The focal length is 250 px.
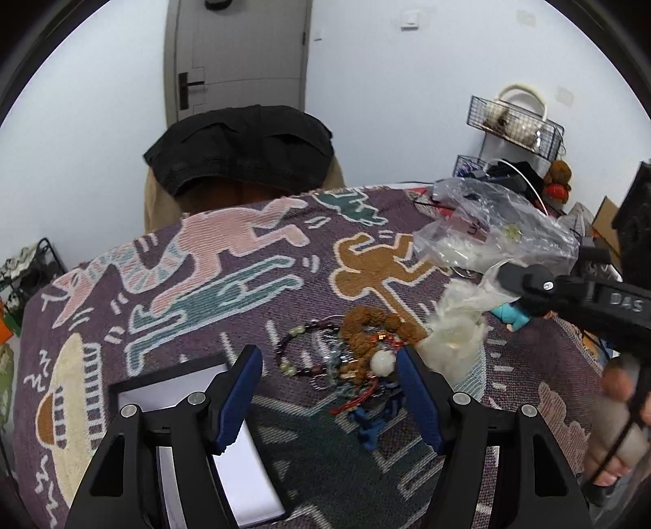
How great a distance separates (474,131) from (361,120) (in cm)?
60.3

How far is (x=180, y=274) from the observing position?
0.287 meters

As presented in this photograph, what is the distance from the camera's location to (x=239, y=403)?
8.2 cm

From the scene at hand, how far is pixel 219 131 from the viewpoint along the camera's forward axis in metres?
0.456

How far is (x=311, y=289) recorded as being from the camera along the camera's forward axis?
283mm

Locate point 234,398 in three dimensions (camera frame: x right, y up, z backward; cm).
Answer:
(-3.3, -4.2, -7.9)

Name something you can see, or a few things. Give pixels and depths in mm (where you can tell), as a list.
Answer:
- crumpled clear plastic bag (496,231)
- black garment (244,151): 511 mm
- white bead (383,362): 164 mm
- dark bead bracelet (301,350)
- open black box (245,479)
- brown bead string (366,330)

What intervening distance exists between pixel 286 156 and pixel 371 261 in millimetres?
373

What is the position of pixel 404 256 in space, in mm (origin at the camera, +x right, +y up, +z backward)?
(108, 38, -342)

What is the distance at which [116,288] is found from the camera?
25.6 cm

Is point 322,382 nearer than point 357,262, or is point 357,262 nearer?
point 322,382

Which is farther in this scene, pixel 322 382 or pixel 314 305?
pixel 314 305

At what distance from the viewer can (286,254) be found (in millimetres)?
327

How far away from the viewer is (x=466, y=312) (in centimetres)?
14.8

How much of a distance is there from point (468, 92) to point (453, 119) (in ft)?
0.403

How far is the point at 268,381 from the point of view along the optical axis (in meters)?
0.202

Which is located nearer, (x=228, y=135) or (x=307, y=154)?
(x=228, y=135)

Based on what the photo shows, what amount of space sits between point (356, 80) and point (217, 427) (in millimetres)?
1352
